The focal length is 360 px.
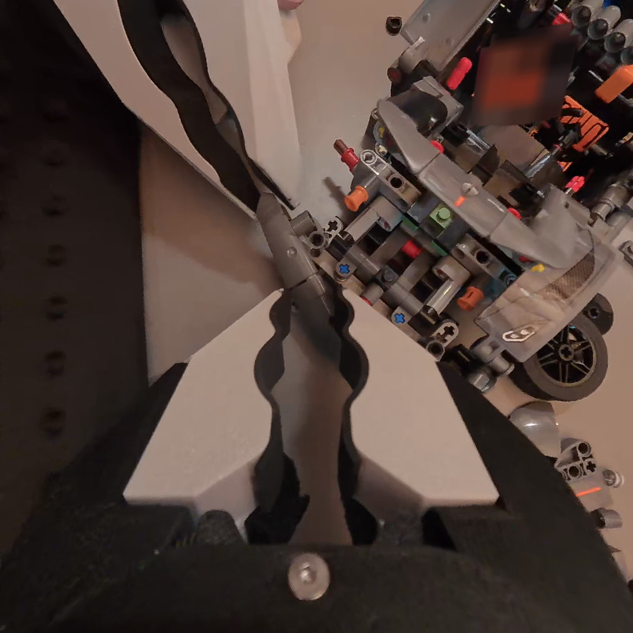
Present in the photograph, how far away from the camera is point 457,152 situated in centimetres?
14.5

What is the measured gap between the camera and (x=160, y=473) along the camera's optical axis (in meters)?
0.065

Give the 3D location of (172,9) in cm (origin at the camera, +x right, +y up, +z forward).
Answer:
(-5.3, 11.2, 13.5)

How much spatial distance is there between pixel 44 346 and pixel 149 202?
0.260 ft

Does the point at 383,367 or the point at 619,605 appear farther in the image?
the point at 383,367

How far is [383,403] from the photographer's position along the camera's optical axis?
3.21 inches

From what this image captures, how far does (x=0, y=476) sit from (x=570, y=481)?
22.7 centimetres

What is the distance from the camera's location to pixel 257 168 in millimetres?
132

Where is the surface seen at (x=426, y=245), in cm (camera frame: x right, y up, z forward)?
(5.0, 3.1, 16.5)

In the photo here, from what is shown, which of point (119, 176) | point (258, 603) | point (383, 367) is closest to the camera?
point (258, 603)

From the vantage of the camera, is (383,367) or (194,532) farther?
(383,367)

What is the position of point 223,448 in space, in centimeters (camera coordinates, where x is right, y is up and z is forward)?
(-1.9, -2.7, 7.0)

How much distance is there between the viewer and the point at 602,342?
0.543 ft

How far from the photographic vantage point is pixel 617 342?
0.182 metres

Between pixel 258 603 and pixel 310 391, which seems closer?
pixel 258 603

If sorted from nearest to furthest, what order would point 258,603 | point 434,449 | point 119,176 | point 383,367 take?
point 258,603 → point 434,449 → point 383,367 → point 119,176

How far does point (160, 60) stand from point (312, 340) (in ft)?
0.394

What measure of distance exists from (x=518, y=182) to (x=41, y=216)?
188mm

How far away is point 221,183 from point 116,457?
0.342 feet

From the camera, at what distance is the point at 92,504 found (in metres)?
0.060

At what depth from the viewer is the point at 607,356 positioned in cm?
16.4

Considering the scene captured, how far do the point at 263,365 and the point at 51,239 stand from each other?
0.369 feet

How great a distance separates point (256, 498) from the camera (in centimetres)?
7.1
